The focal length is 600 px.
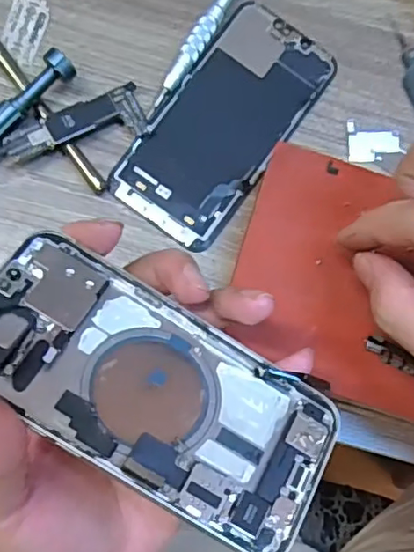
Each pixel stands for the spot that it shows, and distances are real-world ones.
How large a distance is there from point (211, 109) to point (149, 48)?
0.05 meters

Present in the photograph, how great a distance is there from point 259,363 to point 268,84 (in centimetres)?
18.7

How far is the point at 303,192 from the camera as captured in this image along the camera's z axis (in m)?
0.30

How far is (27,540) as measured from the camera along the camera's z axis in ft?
0.74

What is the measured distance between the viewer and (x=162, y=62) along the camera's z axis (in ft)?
1.17

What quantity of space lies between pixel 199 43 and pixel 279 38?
48 mm

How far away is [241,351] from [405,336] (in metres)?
0.07

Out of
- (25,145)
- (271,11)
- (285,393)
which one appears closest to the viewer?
(285,393)

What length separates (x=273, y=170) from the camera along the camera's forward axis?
1.012 feet

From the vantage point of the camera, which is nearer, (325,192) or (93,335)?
(93,335)

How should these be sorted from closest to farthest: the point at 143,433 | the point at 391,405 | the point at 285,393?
the point at 143,433 → the point at 285,393 → the point at 391,405

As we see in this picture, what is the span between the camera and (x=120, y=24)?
0.36 m

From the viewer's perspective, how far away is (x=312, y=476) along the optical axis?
225 millimetres

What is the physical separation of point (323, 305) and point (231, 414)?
0.286 feet

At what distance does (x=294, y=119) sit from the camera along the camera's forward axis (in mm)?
354

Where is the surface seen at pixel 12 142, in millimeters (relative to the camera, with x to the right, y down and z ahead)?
(-102, -69, 328)

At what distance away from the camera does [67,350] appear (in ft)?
0.75

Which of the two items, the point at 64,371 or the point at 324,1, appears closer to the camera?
the point at 64,371

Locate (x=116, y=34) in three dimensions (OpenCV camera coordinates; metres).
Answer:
(-0.051, -0.136, 0.359)

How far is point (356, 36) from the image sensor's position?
0.36 m

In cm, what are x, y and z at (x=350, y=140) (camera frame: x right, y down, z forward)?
(8.3, -7.8, 35.2)

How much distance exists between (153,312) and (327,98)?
187 millimetres

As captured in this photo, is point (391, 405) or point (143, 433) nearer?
point (143, 433)
